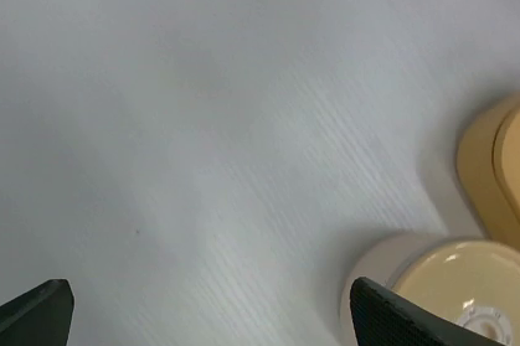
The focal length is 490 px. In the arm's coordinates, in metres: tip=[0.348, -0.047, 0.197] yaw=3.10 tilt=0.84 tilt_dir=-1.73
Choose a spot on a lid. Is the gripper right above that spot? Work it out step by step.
Lid: at (477, 284)
Going straight down, the gripper lands at: (174, 245)
Offset right in the picture ≈ 0.182 m
Offset up in the picture ≈ -0.021 m
Picture right, in the arm's axes = (cos(yaw), sin(yaw)) = (cos(3.10), sin(3.10)) = (-0.999, 0.042)
Picture up, in the arm's axes = (-sin(yaw), cos(yaw)) = (-0.042, -0.999)
Move = offset right · picture right + offset up · picture up = 0.182 · (-0.999, 0.042) + (-0.021) · (-0.042, -0.999) = (-0.181, 0.029) m
Goal = tip + move = (0.348, -0.047) + (-0.181, 0.029) = (0.167, -0.018) m
Length of the move = √((-0.181)² + 0.029²) = 0.183 m
Lined up (within 0.02 m)? 0.183 ≥ 0.02, so no
